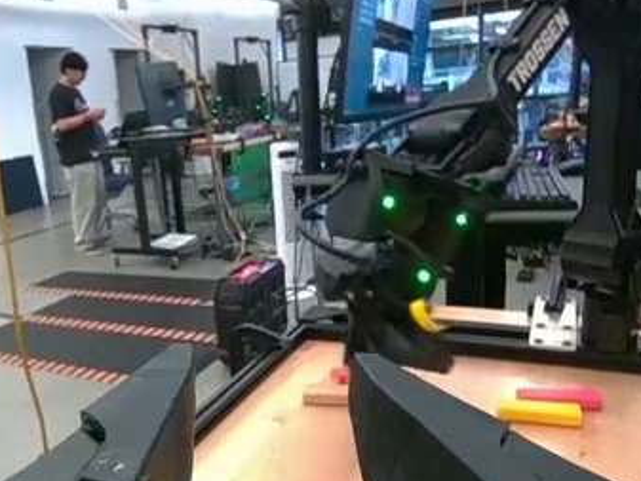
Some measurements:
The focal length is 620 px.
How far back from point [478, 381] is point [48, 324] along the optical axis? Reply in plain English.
Just about 2.640 m.
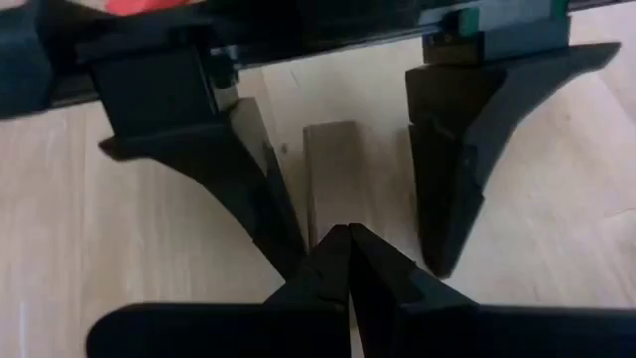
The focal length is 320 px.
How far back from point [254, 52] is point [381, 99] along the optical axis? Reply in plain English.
Just about 0.054 m.
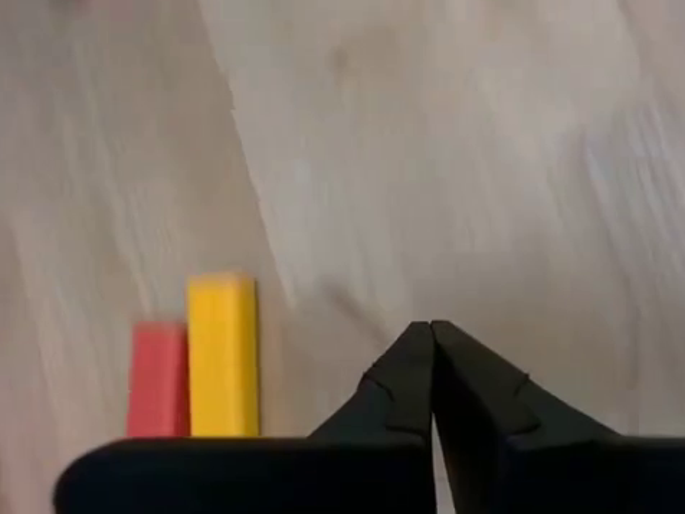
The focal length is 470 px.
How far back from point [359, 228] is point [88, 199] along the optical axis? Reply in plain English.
Just about 0.061 m.
